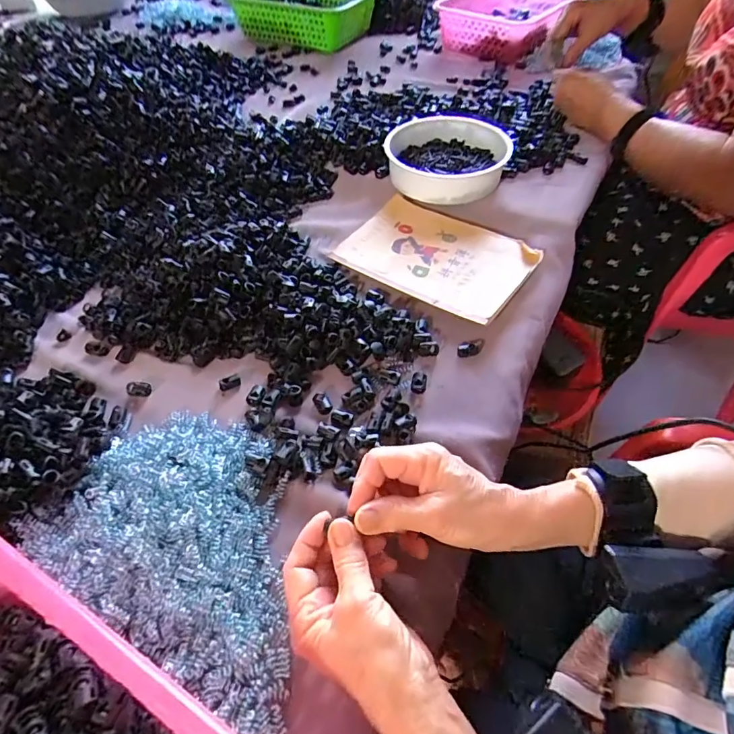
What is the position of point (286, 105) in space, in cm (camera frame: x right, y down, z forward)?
(-14.0, -45.7, 78.0)

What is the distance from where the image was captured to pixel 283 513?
35.6 cm

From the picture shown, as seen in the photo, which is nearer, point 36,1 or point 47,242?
point 47,242

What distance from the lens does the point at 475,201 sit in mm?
581

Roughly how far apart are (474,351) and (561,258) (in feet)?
0.581

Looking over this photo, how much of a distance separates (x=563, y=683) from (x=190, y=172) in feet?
2.247

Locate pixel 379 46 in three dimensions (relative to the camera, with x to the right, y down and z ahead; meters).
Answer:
(0.026, -0.679, 0.948)

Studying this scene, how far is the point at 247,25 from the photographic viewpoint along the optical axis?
3.168 feet

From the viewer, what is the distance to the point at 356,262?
0.525 metres

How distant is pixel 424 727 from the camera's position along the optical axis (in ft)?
0.741

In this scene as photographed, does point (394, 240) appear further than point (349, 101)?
No

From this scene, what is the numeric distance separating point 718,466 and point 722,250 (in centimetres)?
49.6

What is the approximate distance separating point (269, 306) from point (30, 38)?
0.610 metres

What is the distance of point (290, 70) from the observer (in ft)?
2.864

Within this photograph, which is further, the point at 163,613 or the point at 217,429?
the point at 217,429

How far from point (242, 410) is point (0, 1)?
1.532 metres

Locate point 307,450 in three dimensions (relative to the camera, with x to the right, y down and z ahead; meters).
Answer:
(-0.051, 0.071, 0.382)

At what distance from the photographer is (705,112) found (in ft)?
2.046

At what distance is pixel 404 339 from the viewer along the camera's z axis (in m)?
0.447

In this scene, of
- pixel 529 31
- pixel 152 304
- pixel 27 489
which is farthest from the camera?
pixel 529 31

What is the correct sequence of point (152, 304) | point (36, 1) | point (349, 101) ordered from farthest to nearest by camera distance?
point (36, 1), point (349, 101), point (152, 304)

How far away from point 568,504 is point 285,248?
412 millimetres

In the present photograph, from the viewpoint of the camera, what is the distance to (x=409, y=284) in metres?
0.496
